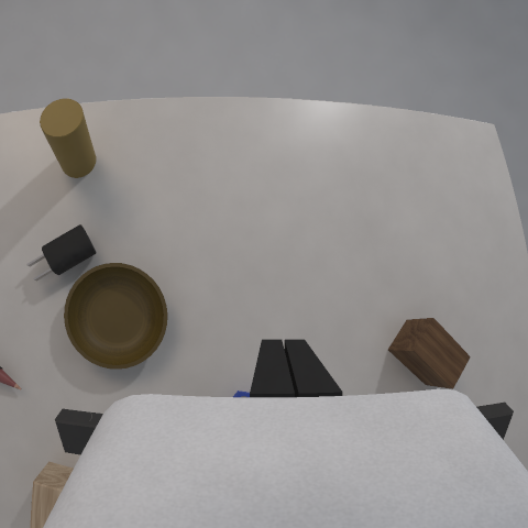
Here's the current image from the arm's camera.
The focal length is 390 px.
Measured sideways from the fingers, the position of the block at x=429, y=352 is 14 cm right.
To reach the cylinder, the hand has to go left.
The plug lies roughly 20 cm from the fingertips.
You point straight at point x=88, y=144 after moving 13 cm left and 9 cm up.
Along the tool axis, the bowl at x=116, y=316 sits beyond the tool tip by 15 cm.
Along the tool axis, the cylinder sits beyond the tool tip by 12 cm.
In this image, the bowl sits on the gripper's left.
